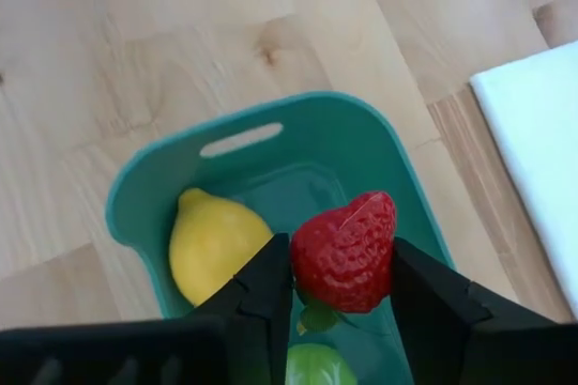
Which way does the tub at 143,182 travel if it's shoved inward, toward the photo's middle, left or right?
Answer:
Right
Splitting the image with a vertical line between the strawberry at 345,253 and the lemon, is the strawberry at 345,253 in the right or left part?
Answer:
Right
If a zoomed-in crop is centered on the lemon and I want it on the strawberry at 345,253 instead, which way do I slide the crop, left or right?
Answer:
Right
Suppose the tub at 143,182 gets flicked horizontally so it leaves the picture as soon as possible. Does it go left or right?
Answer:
Left
